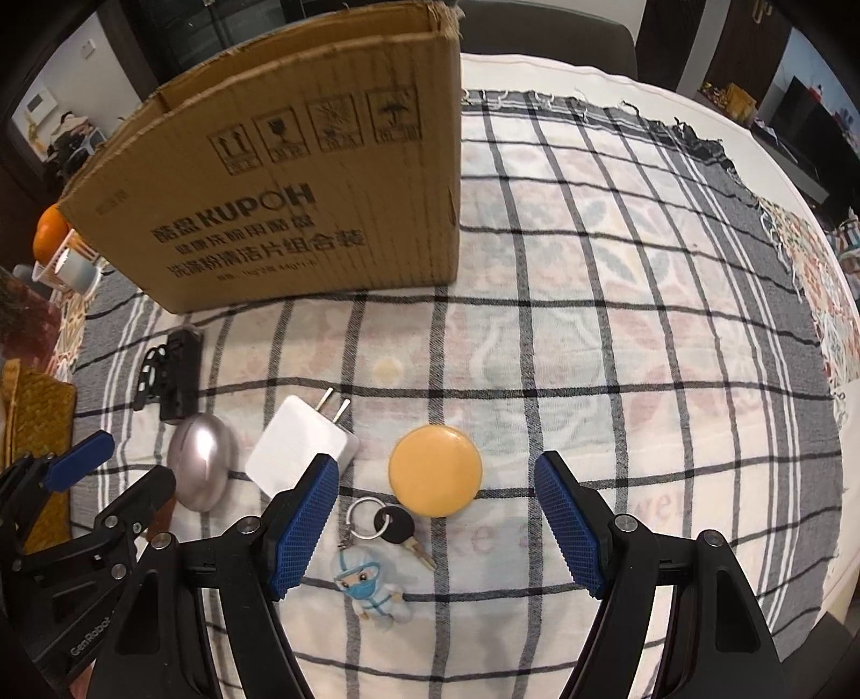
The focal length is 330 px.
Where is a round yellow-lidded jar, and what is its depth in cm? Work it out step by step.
Position in the image: (435, 471)
Edges: (393, 493), (477, 448)
Apparent size = √((477 − 393)² + (493 − 448)²) = 95 px
Actual size ≈ 4.0 cm
Distance from the camera = focal length × actual size ÷ apparent size = 330 × 4.0 ÷ 95 = 13.9 cm
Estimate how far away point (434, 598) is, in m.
0.148
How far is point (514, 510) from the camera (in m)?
0.162
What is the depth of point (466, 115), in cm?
27.1
